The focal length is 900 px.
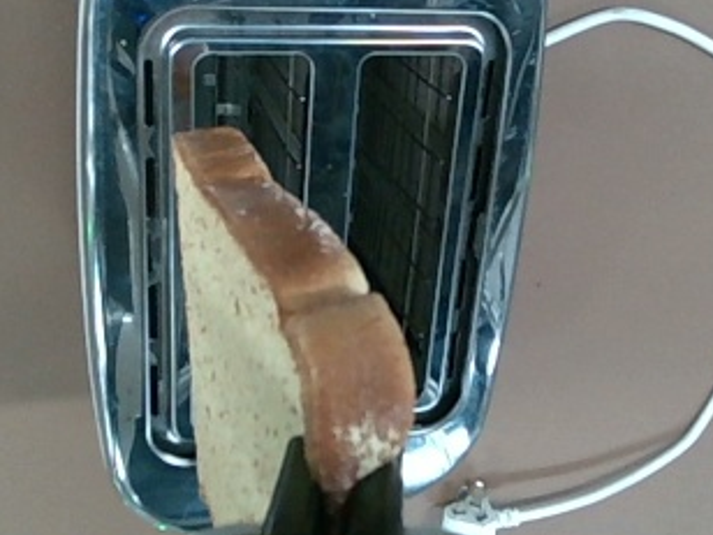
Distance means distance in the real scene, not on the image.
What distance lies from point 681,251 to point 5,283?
421 millimetres

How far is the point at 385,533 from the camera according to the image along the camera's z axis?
0.130 metres

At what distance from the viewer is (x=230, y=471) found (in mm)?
210

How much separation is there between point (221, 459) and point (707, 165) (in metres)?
0.456

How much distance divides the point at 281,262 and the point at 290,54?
0.129m

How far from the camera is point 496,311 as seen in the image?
0.346 meters

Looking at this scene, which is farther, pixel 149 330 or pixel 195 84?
pixel 149 330

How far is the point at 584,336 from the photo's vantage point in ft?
2.004

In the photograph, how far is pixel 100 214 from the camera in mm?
286

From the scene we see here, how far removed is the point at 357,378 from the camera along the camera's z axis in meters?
0.145

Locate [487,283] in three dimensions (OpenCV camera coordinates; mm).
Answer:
(49, 6, 337)

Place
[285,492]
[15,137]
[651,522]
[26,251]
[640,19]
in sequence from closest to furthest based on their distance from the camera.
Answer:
1. [285,492]
2. [15,137]
3. [26,251]
4. [640,19]
5. [651,522]

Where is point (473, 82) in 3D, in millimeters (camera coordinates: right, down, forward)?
(39, -62, 295)

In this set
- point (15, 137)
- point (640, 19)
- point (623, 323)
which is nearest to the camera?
point (15, 137)

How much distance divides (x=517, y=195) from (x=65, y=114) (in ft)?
0.786

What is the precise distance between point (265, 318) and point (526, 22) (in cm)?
17.4

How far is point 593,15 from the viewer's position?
19.46 inches

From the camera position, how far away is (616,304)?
60.6 centimetres

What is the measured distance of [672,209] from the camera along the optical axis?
1.908 feet

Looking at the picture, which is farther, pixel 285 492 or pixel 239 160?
pixel 239 160

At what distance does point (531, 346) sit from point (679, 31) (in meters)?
0.224

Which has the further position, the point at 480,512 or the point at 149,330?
the point at 480,512

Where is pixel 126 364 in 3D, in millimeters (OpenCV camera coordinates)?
(-78, 32, 314)
